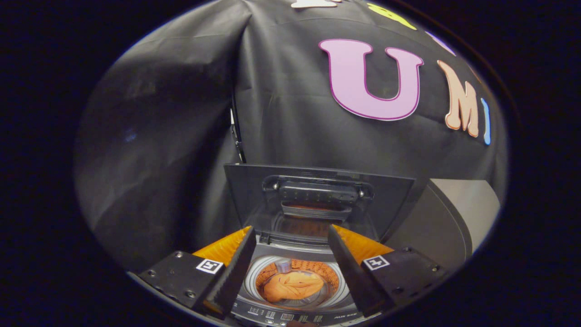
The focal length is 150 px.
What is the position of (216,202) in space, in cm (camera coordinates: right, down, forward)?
(-20.9, 10.3, 35.5)

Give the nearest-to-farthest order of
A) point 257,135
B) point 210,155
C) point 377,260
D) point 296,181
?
point 377,260, point 296,181, point 210,155, point 257,135

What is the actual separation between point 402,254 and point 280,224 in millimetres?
277

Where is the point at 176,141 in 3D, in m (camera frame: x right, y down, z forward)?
(-0.231, -0.062, 0.220)

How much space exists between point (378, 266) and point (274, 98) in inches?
18.05

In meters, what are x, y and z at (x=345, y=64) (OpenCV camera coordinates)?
(0.142, -0.335, 0.292)

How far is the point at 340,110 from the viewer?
1.262 feet

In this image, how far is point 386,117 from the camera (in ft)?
1.138

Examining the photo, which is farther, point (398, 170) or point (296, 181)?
point (398, 170)

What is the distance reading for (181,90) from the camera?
188 millimetres

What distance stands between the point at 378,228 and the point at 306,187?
0.214 meters

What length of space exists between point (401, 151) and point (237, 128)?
50.8cm

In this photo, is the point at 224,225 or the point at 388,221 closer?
the point at 388,221

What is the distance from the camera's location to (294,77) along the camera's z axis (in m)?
0.353

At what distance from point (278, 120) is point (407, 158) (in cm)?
44.0

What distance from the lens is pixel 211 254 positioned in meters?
0.079

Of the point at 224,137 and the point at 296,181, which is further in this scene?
the point at 224,137

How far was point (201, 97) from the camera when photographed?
24.6cm

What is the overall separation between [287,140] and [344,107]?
0.210 m

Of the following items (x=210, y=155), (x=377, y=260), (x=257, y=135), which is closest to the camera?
(x=377, y=260)

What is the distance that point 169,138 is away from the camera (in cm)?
20.3

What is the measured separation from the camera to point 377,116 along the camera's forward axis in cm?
35.7

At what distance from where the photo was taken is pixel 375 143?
0.402m
